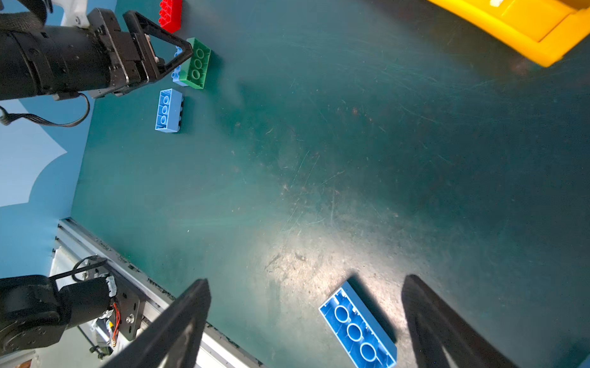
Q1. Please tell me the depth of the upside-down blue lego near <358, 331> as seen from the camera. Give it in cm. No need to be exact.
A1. About 20cm.

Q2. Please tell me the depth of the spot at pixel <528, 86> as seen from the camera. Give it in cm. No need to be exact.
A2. About 16cm.

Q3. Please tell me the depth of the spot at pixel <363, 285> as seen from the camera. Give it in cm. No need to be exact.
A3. About 21cm.

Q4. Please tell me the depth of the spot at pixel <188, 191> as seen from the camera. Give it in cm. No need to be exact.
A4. About 34cm.

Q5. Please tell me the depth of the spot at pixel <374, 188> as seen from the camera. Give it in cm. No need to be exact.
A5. About 21cm.

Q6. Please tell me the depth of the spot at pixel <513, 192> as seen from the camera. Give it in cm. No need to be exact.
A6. About 17cm.

